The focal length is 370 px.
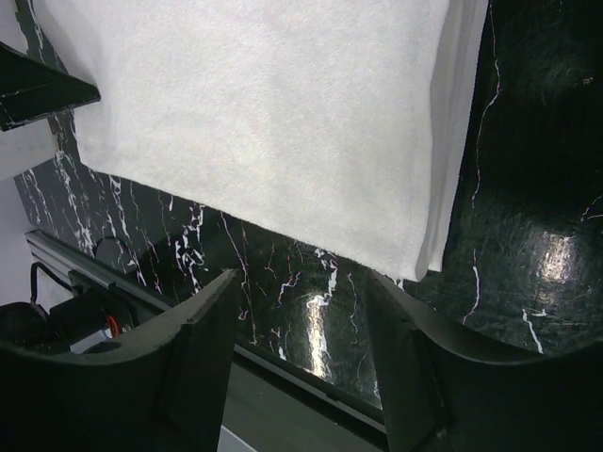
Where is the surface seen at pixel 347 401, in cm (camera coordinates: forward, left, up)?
(30.5, -3.5, -14.3)

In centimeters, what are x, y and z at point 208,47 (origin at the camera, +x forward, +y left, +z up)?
(24.7, 6.5, 12.3)

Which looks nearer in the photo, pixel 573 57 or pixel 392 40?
pixel 573 57

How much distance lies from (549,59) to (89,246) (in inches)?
22.58

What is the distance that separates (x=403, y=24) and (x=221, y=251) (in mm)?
233

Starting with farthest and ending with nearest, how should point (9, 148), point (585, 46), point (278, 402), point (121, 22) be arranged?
1. point (9, 148)
2. point (278, 402)
3. point (121, 22)
4. point (585, 46)

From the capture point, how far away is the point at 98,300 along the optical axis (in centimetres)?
54.4

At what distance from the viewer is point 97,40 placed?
0.310m

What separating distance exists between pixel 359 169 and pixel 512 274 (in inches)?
3.75

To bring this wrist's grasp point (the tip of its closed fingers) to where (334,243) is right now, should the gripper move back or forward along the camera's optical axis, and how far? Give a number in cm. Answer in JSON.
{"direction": "forward", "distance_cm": 8.2}

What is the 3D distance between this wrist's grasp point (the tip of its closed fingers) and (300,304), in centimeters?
14.8

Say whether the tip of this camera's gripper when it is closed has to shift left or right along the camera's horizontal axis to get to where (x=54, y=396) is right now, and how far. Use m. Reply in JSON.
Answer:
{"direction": "left", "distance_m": 0.029}

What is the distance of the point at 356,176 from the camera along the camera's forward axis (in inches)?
8.22

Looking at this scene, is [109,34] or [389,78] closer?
[389,78]

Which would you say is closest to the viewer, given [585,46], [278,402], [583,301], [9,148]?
[585,46]

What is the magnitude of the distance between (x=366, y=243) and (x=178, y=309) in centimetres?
13.9

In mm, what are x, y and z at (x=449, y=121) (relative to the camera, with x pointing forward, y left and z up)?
(178, -70, 53)

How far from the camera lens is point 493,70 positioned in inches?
6.29

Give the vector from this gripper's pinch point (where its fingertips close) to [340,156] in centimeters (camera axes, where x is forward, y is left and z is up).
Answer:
(6.2, -2.2, 6.1)

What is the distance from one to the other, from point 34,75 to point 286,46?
23.3 cm

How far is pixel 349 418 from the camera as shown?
1.018 feet

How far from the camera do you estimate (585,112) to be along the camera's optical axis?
0.478 feet

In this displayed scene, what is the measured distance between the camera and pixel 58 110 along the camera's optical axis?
32.0 cm

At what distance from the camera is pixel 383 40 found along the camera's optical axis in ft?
0.582

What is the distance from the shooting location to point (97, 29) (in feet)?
0.996

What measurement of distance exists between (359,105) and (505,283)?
120 millimetres

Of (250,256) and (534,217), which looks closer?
(534,217)
